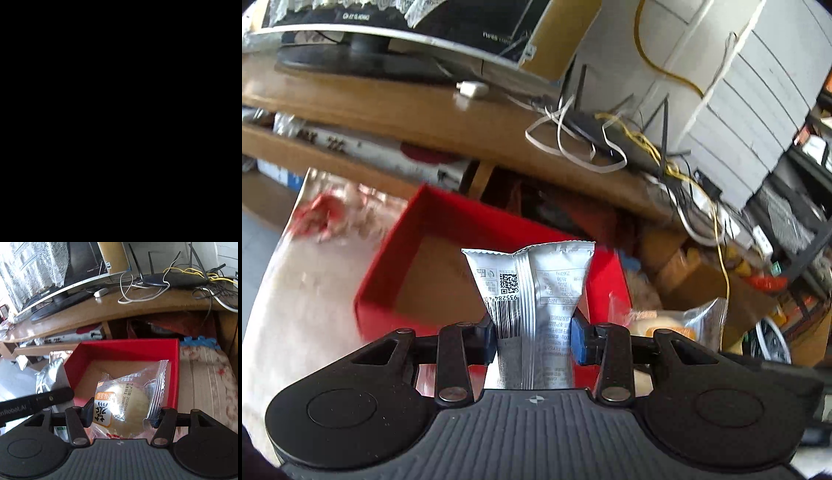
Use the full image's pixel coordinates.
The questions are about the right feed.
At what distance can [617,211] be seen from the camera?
1.807ft

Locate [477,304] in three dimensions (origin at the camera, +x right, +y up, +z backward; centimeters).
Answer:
(-6.9, -6.5, -31.1)

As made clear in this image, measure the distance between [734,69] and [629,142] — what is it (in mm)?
447

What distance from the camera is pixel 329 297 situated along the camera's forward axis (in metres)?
0.225

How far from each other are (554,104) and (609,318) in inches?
18.16

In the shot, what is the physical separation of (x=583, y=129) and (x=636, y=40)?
350 millimetres

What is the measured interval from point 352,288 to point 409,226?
0.096 m

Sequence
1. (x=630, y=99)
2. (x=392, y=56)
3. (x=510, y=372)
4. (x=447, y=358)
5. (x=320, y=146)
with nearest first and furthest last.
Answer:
(x=447, y=358) < (x=510, y=372) < (x=320, y=146) < (x=392, y=56) < (x=630, y=99)

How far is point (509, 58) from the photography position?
418 millimetres

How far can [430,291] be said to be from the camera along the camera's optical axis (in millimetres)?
295

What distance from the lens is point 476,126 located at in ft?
1.163

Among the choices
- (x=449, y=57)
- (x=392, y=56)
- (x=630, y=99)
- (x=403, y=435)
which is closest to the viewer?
(x=403, y=435)

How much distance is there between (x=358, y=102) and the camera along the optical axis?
281 mm

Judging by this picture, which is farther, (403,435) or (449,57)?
(449,57)

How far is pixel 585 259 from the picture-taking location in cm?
14.6

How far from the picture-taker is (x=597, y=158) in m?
0.459

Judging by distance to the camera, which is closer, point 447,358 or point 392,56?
point 447,358

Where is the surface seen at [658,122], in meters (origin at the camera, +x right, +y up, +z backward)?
(0.302, 0.312, -0.582)

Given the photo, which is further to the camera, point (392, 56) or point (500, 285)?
point (392, 56)

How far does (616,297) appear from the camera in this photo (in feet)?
1.141

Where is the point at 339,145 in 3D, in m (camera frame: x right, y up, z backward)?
(-0.306, 0.161, -0.324)

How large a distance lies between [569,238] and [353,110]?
33.7cm

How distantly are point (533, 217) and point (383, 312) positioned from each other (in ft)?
1.190
